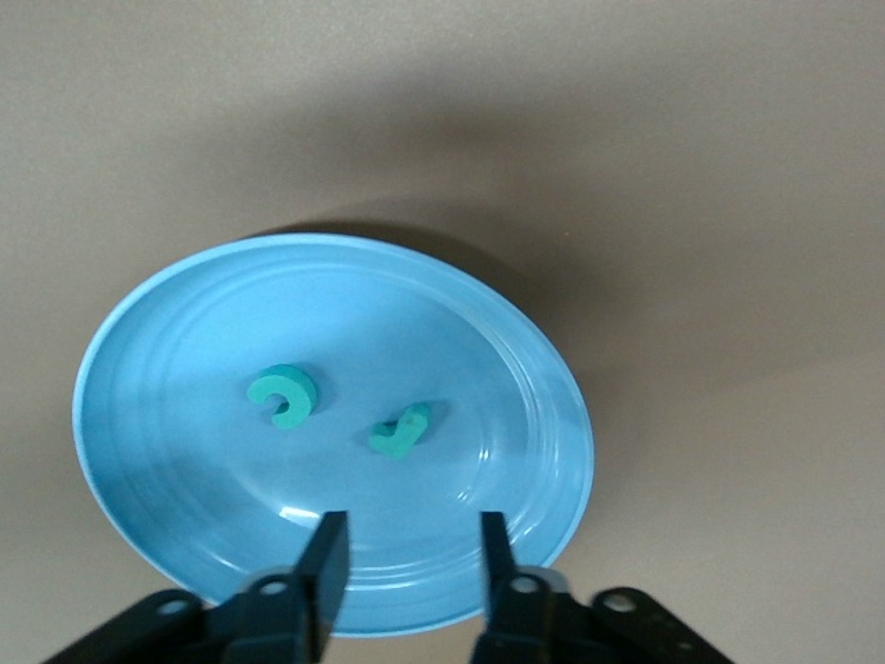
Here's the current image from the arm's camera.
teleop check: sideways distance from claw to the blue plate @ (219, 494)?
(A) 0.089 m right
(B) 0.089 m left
B
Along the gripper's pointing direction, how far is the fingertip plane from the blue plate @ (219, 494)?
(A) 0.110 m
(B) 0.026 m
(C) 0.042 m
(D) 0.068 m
D
